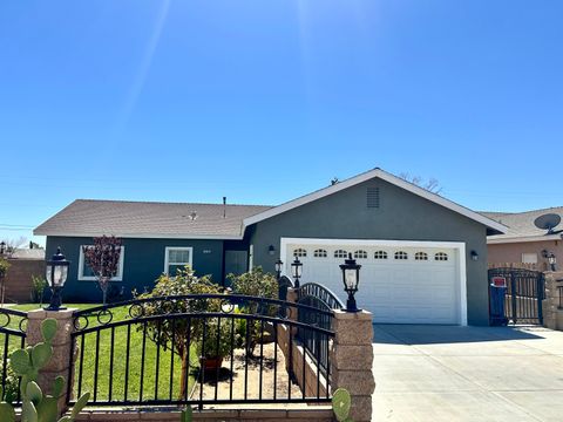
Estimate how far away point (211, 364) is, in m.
6.395
